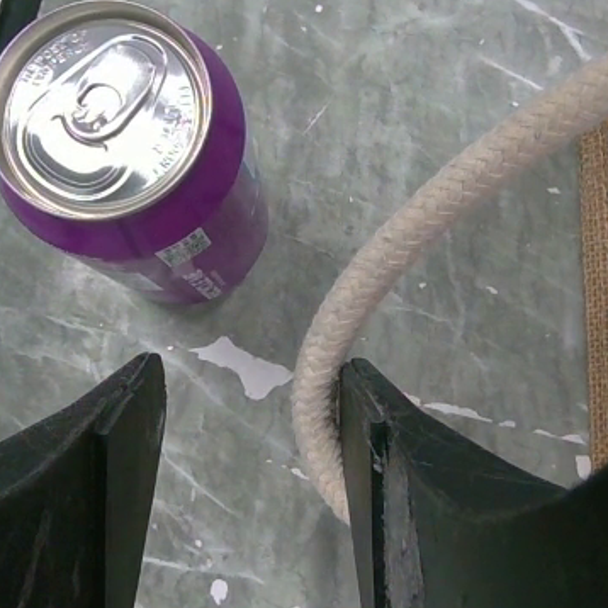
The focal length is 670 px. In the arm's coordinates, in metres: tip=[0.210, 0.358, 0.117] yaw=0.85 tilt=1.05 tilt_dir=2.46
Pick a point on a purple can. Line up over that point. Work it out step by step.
Purple can: pixel (114, 114)
Where the gripper would land: (284, 378)
Error right in the picture ≈ -0.034 m
Error up in the picture ≈ 0.057 m
Picture right, in the arm's axes = (cos(yaw), sin(yaw)) = (cos(0.85), sin(0.85)) = (0.660, 0.751)
Picture up, in the arm's axes = (-sin(yaw), cos(yaw)) = (-0.751, 0.660)
Move = error right · picture right + error up · picture up = -0.034 · (0.660, 0.751) + 0.057 · (-0.751, 0.660) = (-0.065, 0.012) m
New position = tip + move = (0.210, 0.358) + (-0.065, 0.012) = (0.145, 0.370) m
Distance to move = √((-0.065)² + 0.012²) = 0.066 m
Lined up already (within 0.02 m)? 0.066 ≥ 0.02, so no
